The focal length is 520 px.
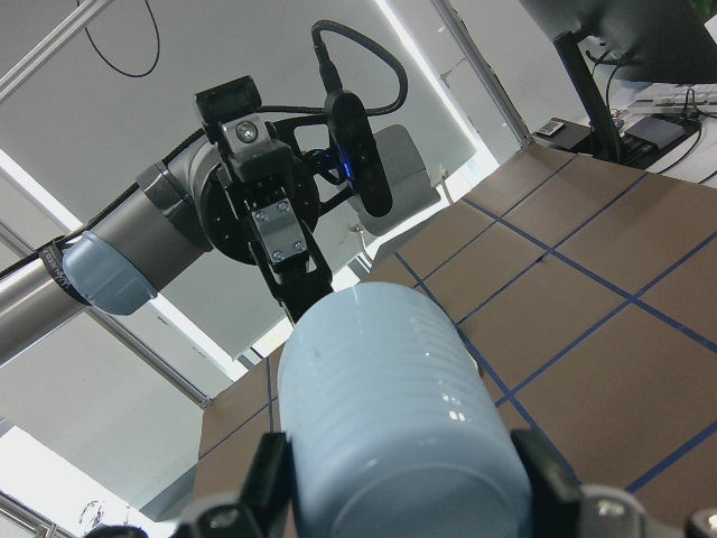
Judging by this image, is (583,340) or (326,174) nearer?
(326,174)

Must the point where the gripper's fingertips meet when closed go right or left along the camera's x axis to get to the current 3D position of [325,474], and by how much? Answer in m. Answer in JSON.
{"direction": "left", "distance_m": 0.020}

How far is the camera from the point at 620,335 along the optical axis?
76.5 cm

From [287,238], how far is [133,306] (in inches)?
8.53

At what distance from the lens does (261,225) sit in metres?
0.28

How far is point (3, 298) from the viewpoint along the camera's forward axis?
47.0 centimetres

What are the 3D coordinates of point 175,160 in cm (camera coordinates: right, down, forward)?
(-14.5, -8.5, 40.8)

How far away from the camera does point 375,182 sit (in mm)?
357

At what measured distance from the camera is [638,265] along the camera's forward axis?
2.771 ft

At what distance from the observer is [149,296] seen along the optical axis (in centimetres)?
42.9

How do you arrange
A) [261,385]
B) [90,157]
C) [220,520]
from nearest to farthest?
[220,520] → [261,385] → [90,157]

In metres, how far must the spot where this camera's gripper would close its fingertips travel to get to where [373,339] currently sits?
0.04

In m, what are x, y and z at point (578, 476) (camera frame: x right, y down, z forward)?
(0.271, 0.259, 0.648)

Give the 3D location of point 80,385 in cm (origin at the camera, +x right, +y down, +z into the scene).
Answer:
(-141.8, 58.6, 262.7)

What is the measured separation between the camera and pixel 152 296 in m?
0.43

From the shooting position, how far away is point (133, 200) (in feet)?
1.35

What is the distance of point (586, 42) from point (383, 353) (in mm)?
1243

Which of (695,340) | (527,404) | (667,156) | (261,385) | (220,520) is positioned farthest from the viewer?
(261,385)

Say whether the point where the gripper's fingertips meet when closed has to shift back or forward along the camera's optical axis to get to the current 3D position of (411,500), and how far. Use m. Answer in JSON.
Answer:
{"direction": "back", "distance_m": 0.036}

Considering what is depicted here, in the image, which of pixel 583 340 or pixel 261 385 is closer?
pixel 583 340

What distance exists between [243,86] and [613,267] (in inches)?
31.49

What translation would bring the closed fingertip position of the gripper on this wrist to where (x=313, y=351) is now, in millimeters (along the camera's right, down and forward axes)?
(-27, -31, 10)

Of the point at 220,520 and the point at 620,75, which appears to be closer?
the point at 220,520

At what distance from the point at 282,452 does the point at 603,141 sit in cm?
121.9

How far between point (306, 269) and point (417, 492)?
0.592 feet

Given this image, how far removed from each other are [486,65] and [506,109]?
122 millimetres

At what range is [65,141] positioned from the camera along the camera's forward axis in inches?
78.85
